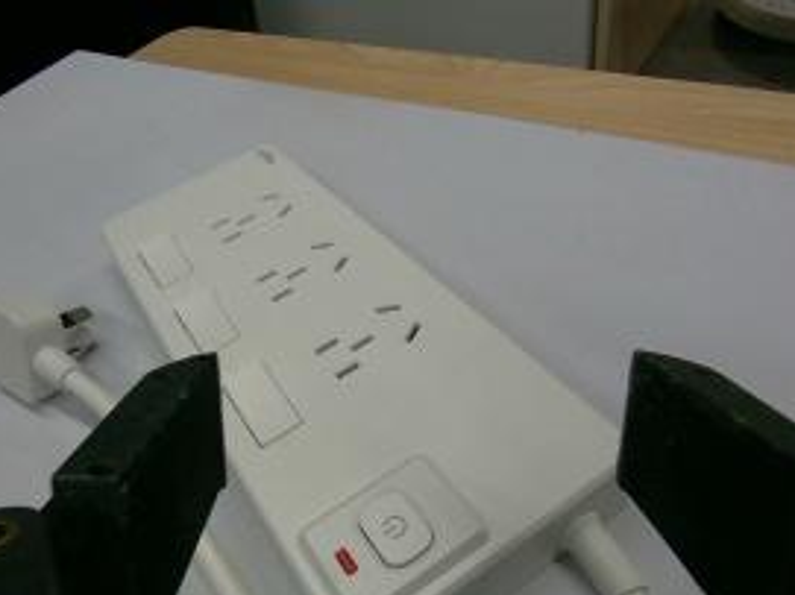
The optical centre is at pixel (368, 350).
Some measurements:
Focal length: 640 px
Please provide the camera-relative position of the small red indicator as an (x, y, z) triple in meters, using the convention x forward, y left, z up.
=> (0.146, 0.005, -0.048)
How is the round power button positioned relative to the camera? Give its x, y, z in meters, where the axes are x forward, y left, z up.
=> (0.150, -0.006, -0.042)
